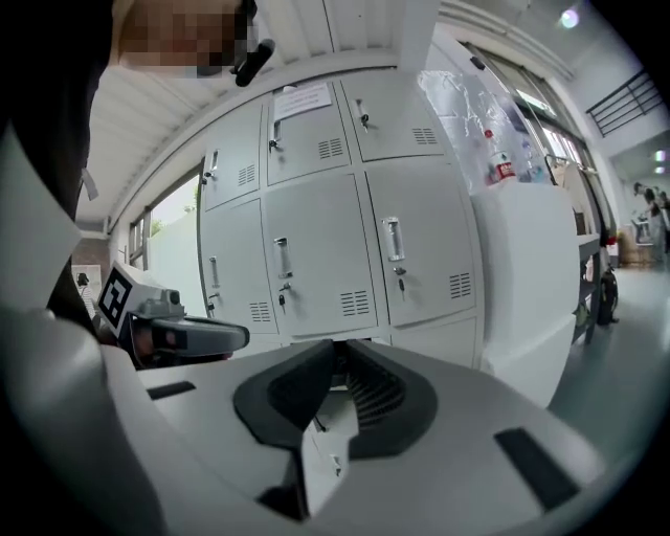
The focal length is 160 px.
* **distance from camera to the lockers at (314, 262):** 16.4 inches
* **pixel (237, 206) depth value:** 18.3 inches
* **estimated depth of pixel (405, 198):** 15.2 inches
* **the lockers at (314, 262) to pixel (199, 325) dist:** 12.1 inches
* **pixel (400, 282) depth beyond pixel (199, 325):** 8.7 inches
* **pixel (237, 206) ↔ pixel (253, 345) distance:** 18.6 inches
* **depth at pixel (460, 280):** 14.5 inches
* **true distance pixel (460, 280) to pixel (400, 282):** 7.4 inches
